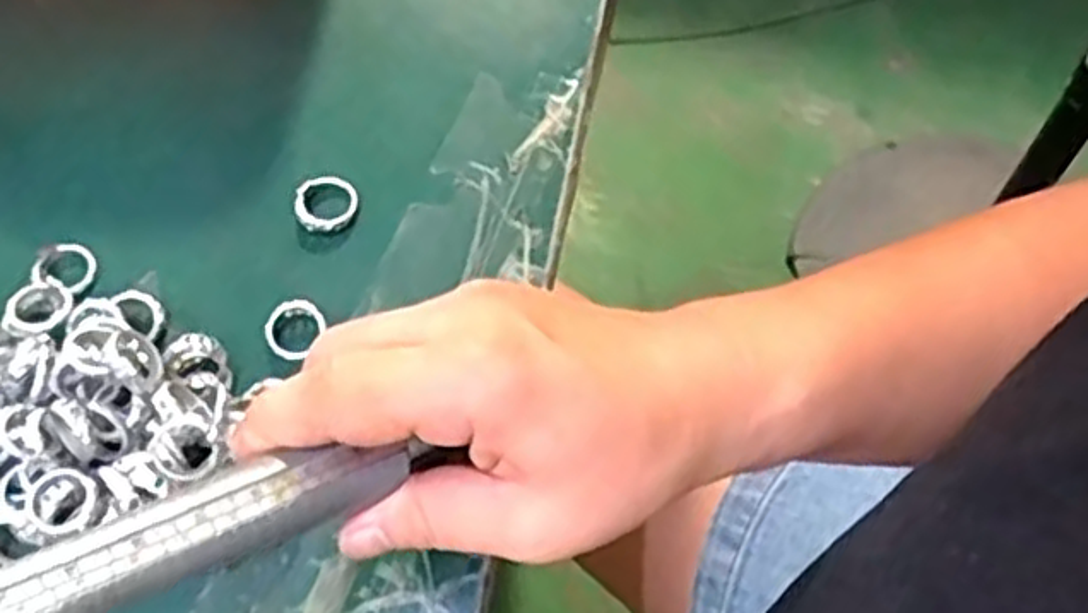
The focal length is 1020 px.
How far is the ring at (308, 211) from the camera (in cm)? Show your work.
Opposite edges: (293, 204), (359, 204)
Actual size ≈ 2.5 cm
Size in pixels = 359 - 293 = 66 px
Distance from the camera = focal length × actual size / size in pixels = 1020 × 2.5 / 66 = 38.6 cm
